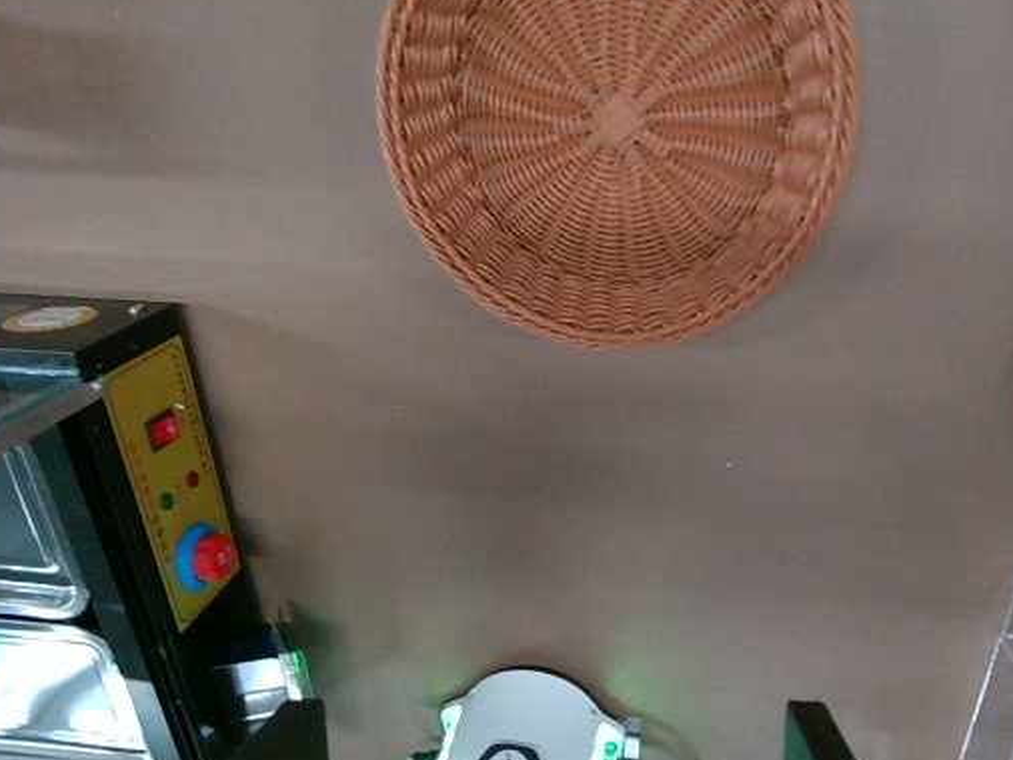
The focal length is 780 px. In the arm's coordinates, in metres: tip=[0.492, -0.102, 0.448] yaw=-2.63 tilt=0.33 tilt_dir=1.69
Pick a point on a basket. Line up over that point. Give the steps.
Basket: pixel (615, 155)
Spot straight below the gripper: (677, 264)
Error right in the picture ~ -0.043 m
Error up in the picture ~ 0.072 m
Picture right, in the arm's axes = (cos(yaw), sin(yaw)) = (cos(-2.63), sin(-2.63)) = (-0.872, -0.490)
Picture up, in the arm's axes = (-sin(yaw), cos(yaw)) = (0.490, -0.872)
Move = error right * picture right + error up * picture up = -0.043 * (-0.872, -0.490) + 0.072 * (0.490, -0.872) = (0.073, -0.042) m
Target = tip + move = (0.492, -0.102) + (0.073, -0.042) = (0.565, -0.144) m
Distance to move = sqrt(0.073**2 + (-0.042)**2) = 0.084 m
Already lined up (within 0.02 m)? 0.084 >= 0.02, so no
